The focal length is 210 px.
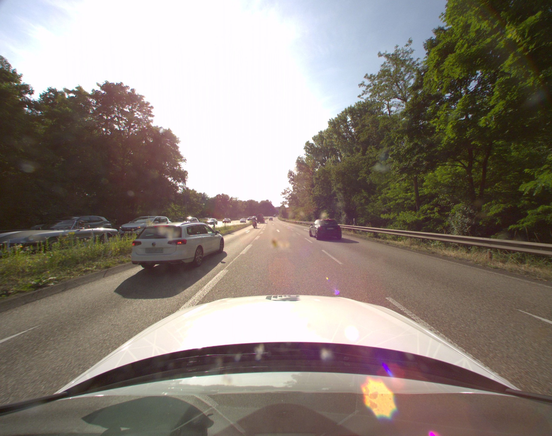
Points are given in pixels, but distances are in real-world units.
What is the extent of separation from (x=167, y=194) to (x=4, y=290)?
32.8 m

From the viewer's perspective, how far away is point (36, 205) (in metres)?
19.4

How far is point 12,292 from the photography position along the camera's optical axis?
4.08 m

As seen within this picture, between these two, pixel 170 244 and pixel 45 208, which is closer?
pixel 170 244

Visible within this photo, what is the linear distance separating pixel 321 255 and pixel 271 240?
6804 mm

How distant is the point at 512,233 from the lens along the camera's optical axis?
53.9ft

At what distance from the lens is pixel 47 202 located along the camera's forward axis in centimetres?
1913

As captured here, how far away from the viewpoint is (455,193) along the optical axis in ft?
37.3

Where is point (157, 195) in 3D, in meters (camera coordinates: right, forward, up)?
(-20.80, 35.16, 3.51)

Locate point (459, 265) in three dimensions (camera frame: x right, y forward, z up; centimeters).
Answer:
(546, 626, -145)

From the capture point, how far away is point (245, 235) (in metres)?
18.8

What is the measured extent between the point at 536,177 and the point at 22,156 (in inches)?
1170

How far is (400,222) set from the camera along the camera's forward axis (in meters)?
16.1

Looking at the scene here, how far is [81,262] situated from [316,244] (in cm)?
988

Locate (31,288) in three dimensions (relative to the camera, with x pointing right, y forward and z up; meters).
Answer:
(-5.26, 4.37, -1.50)

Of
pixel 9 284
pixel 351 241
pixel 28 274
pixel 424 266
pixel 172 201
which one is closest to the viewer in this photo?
pixel 9 284

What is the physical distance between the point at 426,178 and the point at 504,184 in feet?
29.4

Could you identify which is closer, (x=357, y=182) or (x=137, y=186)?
(x=357, y=182)

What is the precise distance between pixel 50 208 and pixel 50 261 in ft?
79.0

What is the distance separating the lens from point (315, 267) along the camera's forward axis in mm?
6274

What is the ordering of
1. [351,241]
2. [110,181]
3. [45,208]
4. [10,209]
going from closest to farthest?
[351,241] < [10,209] < [45,208] < [110,181]

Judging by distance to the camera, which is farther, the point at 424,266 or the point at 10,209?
the point at 10,209

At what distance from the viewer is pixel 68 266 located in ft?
18.6
